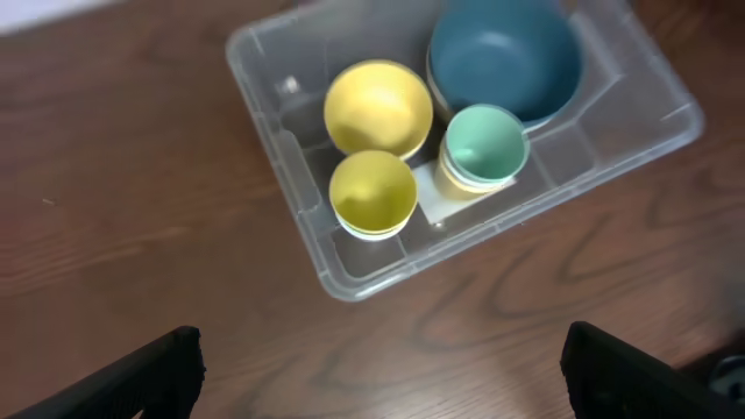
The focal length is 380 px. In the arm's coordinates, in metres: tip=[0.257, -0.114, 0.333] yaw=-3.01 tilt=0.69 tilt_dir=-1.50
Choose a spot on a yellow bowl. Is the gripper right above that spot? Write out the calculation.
Yellow bowl: pixel (378, 100)
Going straight down, the gripper lands at: (356, 310)
Error right in the image ≈ 0.020 m
Error up in the image ≈ 0.245 m
Image right, in the arm's axes = (cos(yaw), sin(yaw)) = (cos(-3.01), sin(-3.01)) = (-0.991, -0.131)
Image up, in the arm's axes = (-sin(yaw), cos(yaw)) = (0.131, -0.991)
Move = error right × image right + error up × image up = 0.020 × (-0.991, -0.131) + 0.245 × (0.131, -0.991) = (0.012, -0.245) m
New position = tip + move = (0.257, -0.114) + (0.012, -0.245) = (0.269, -0.359) m
Distance to move = √(0.012² + (-0.245)²) = 0.245 m
Lined up (within 0.02 m)? 0.245 ≥ 0.02, so no
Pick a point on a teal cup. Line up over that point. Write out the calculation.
Teal cup: pixel (487, 146)
Going straight down, the gripper lands at: (356, 310)
Error right in the image ≈ 0.137 m
Error up in the image ≈ 0.177 m
Image right, in the arm's axes = (cos(yaw), sin(yaw)) = (cos(-3.01), sin(-3.01)) = (-0.991, -0.131)
Image up, in the arm's axes = (-sin(yaw), cos(yaw)) = (0.131, -0.991)
Move = error right × image right + error up × image up = 0.137 × (-0.991, -0.131) + 0.177 × (0.131, -0.991) = (-0.113, -0.193) m
New position = tip + move = (0.257, -0.114) + (-0.113, -0.193) = (0.144, -0.307) m
Distance to move = √((-0.113)² + (-0.193)²) = 0.224 m
Lined up already (within 0.02 m)? 0.224 ≥ 0.02, so no
